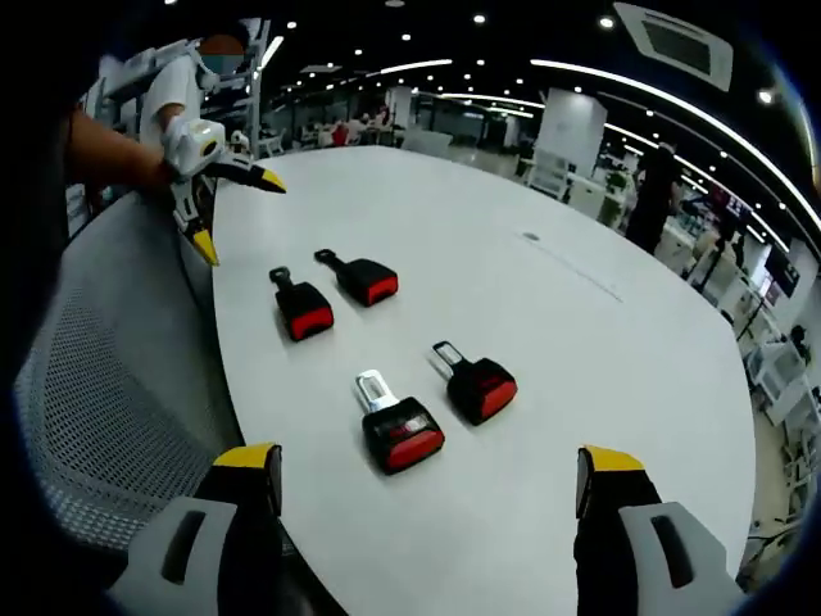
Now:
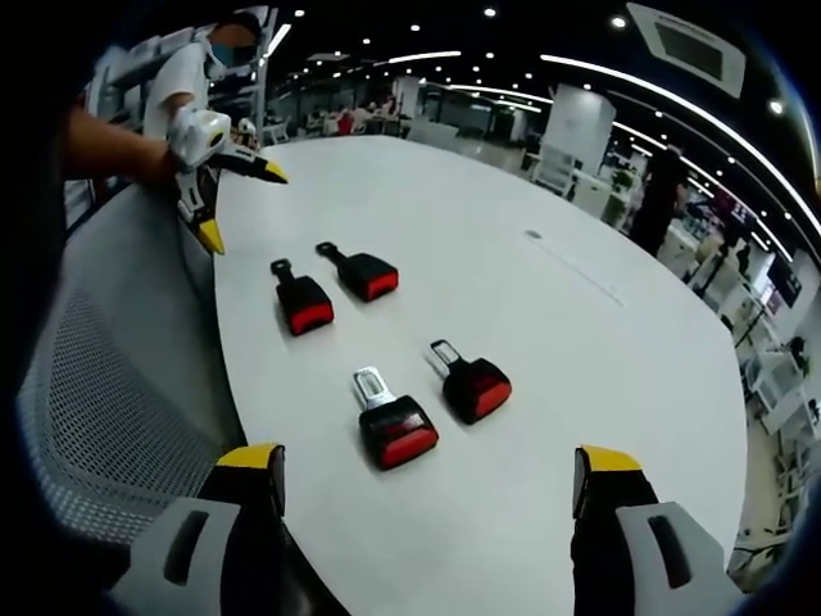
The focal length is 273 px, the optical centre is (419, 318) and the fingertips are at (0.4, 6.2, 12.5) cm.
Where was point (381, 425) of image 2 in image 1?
[386, 428]
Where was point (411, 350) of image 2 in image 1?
[413, 353]
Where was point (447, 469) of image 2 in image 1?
[453, 471]
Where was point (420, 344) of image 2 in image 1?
[422, 346]
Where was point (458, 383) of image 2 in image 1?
[462, 383]
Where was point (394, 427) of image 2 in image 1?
[399, 430]
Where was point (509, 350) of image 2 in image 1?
[513, 351]
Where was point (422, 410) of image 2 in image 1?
[427, 411]
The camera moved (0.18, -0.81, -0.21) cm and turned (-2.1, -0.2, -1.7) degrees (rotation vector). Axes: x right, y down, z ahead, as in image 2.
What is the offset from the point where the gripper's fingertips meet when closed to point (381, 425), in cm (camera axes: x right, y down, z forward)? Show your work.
Same point in image 1: (386, 428)
Lens distortion: small
Corrected for the turn = (386, 428) rotated by (2.1, 0.2, 1.7) degrees = (384, 415)
Disparity in y = 415 − 425 = -10 px
Pixels from centre = 415 − 318 = 97 px
Depth = (focal length × move down − pixels from centre × move ahead) ÷ disparity = (273 × (-0.81) − 97 × (-0.21)) ÷ (-10) = (-221.13 − (-20.37)) ÷ (-10) = -200.76 ÷ (-10) = 20.1 cm
Right of the camera ≈ -2.9 cm
Down from the camera ≈ 8.4 cm
Offset = (right, down, depth) − fingertips = (-2.9, 8.4, 20.1) − (0.4, 6.2, 12.5) = (-3.3, 2.2, 7.6) cm
Would closing now pinch that exact spot? no
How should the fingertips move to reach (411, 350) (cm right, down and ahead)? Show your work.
Same point in image 1: (413, 353)
Lens distortion: small
Corrected for the turn = (413, 353) rotated by (2.1, 0.2, 1.7) degrees = (413, 343)
Disparity in y = 343 − 350 = -7 px, too small to triangulate
Estimated depth ≈ 28.0 cm
Right of the camera = (x − centre x) × depth ÷ focal length = (411 − 419) × 28.0 ÷ 273 = -0.8 cm
Down from the camera = (y − centre y) × depth ÷ focal length = (350 − 318) × 28.0 ÷ 273 = 3.3 cm
Offset = (right, down, depth) − fingertips = (-0.8, 3.3, 28.0) − (0.4, 6.2, 12.5) = (-1.2, -2.9, 15.5) cm
Would closing now pinch that exact spot? no
